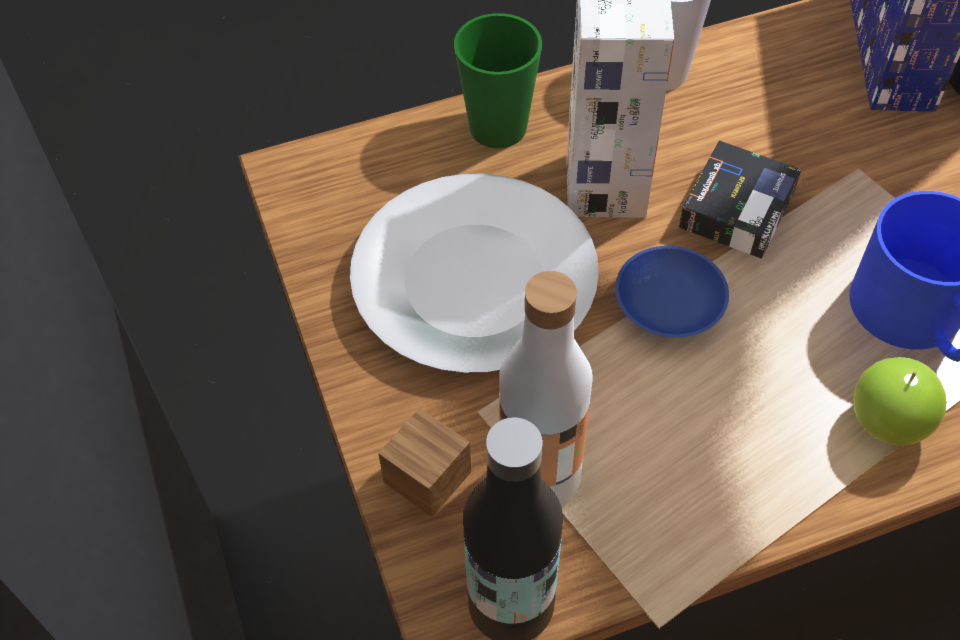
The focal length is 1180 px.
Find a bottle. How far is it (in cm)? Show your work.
Location: (550, 380)
Opposite edges: (499, 382), (590, 392)
Size in the image = sqrt((590 - 499)^2 + (392 - 382)^2) = 92 px
True size: about 5.8 cm
Distance from the camera = focal length * true size / size in the image = 1180 * 5.8 / 92 = 74.4 cm
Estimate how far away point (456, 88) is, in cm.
200.5
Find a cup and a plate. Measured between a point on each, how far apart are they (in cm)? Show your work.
Cup: pixel (498, 92), depth: about 99.1 cm
Plate: pixel (465, 267), depth: about 98.0 cm
Gap in the image plane: about 15.0 cm
Depth gap = 99.1 - 98.0 = 1.1 cm
Total distance = sqrt(gap in the image plane^2 + depth gap^2) = sqrt(15.0^2 + 1.1^2) = 15.0 cm
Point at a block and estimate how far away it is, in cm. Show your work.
Location: (425, 462)
Opposite edges: (399, 493), (451, 429)
Size in the image = sqrt((451 - 399)^2 + (493 - 429)^2) = 82 px
True size: about 6.2 cm
Distance from the camera = focal length * true size / size in the image = 1180 * 6.2 / 82 = 89.2 cm
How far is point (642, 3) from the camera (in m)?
0.868
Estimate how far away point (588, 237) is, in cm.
97.5
